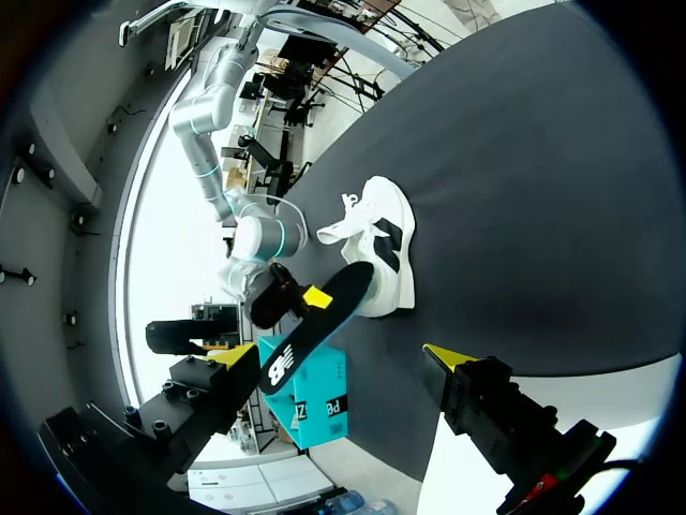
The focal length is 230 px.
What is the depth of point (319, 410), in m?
0.515
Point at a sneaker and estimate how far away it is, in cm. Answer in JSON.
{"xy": [377, 225], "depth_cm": 41.5}
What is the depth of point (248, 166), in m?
2.943
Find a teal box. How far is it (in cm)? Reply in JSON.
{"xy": [311, 405], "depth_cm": 50.6}
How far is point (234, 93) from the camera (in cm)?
46.7
